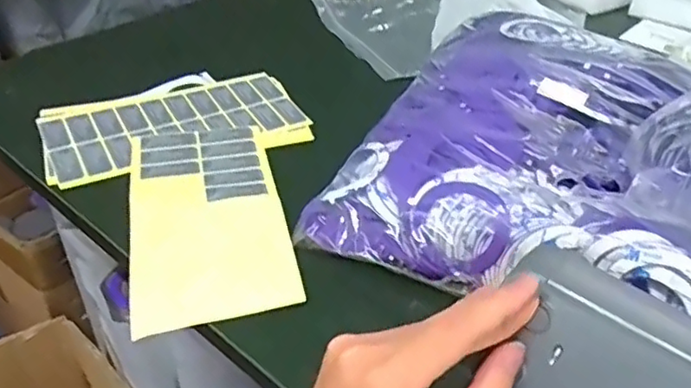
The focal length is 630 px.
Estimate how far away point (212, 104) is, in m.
0.541
